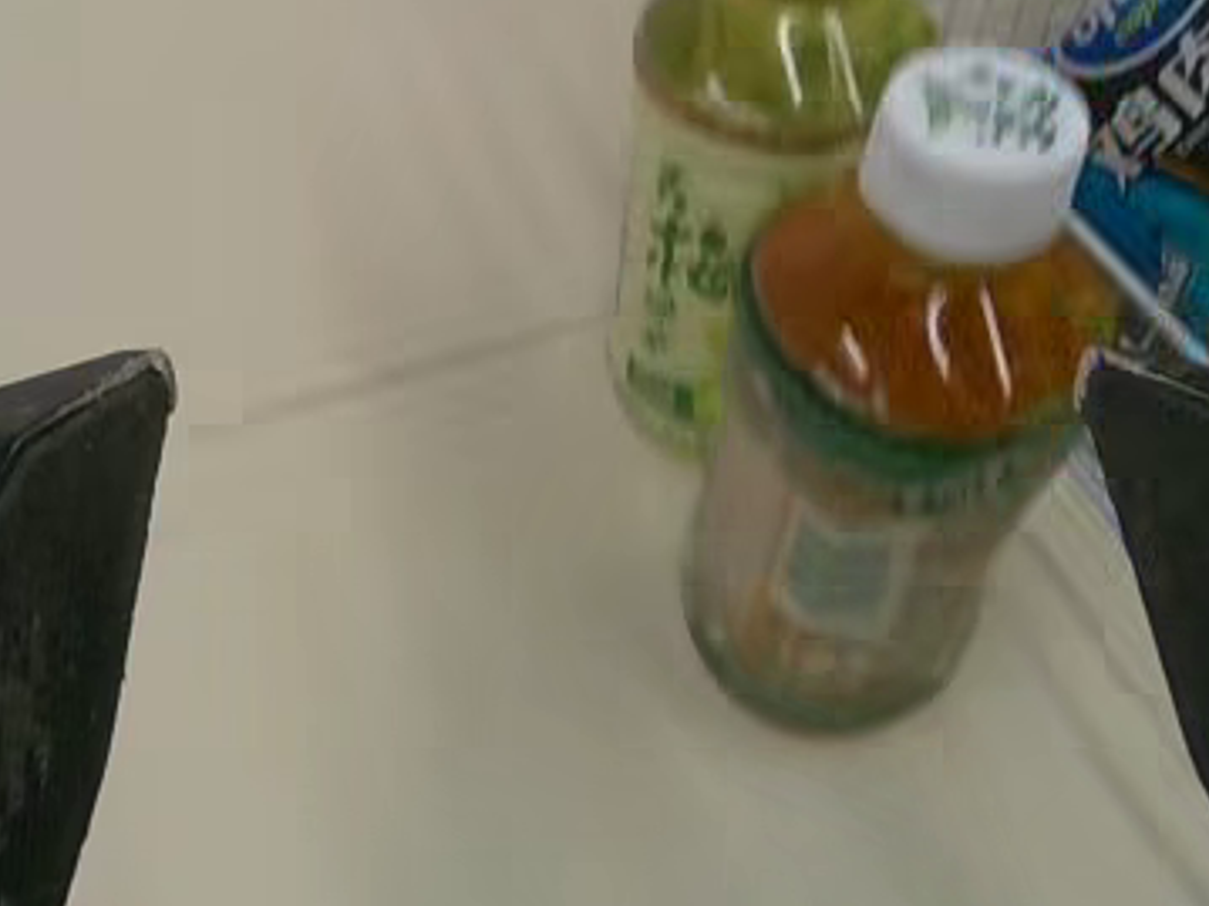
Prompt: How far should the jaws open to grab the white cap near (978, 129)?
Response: ~1.1 inches.

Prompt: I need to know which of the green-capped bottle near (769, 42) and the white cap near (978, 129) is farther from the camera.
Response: The green-capped bottle.

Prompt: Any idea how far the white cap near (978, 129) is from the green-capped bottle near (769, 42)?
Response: ~2.6 inches.

